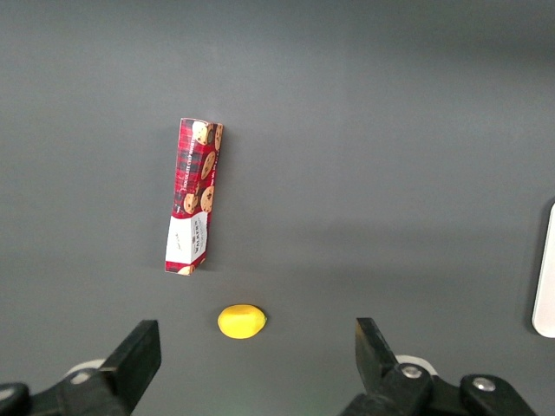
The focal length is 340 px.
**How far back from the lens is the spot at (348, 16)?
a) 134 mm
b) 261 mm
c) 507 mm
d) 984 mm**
c

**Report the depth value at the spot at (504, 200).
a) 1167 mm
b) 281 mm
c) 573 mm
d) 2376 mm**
c

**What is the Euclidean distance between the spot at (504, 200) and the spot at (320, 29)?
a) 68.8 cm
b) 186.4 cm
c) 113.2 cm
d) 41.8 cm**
d

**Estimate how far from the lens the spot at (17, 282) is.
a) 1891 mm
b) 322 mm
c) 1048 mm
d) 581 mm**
d

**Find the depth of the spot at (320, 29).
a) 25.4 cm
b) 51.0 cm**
b

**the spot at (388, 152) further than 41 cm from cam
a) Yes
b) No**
a

